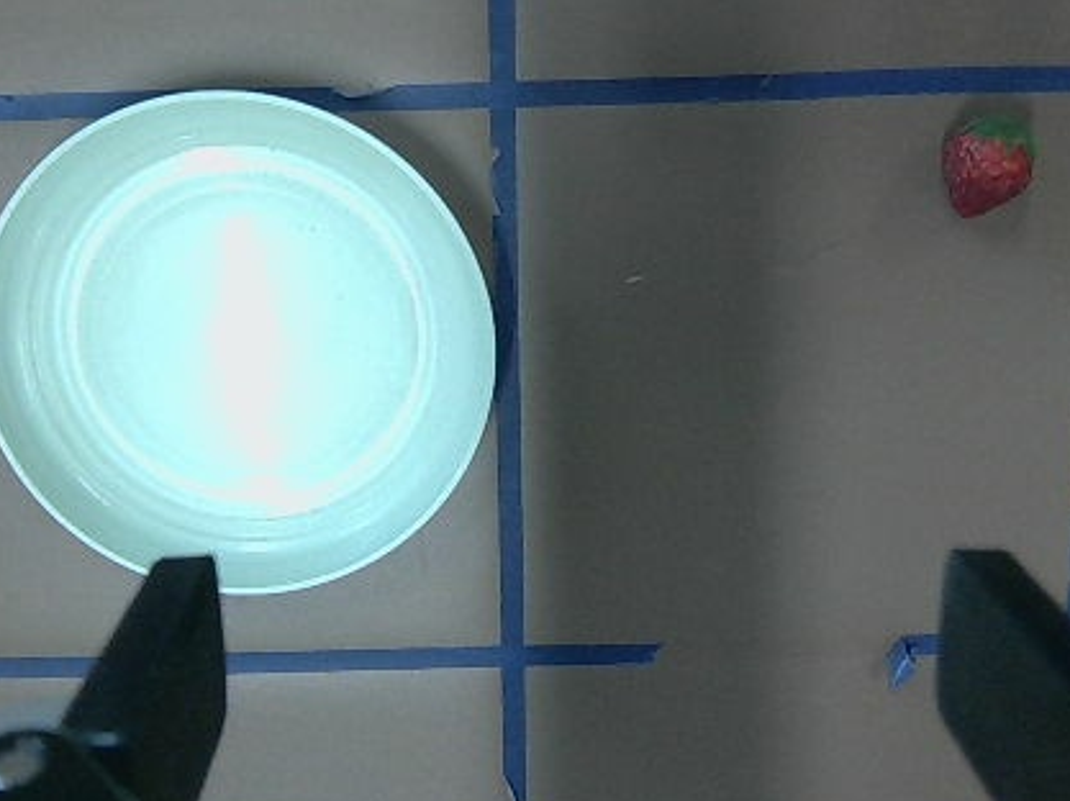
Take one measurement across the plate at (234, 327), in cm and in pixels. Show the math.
True size ≈ 19.7 cm
Opposite edges: (233, 93), (233, 591)
Size in the image = 591 - 93 = 498 px
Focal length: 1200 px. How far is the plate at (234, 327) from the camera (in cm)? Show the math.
Depth = focal length * true size / size in the image = 1200 * 19.7 / 498 = 47.5 cm
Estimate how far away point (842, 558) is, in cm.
49.8
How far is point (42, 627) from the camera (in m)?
0.506
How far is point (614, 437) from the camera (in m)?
0.485
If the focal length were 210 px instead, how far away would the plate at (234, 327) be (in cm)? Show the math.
Depth = focal length * true size / size in the image = 210 * 19.7 / 498 = 8.3 cm
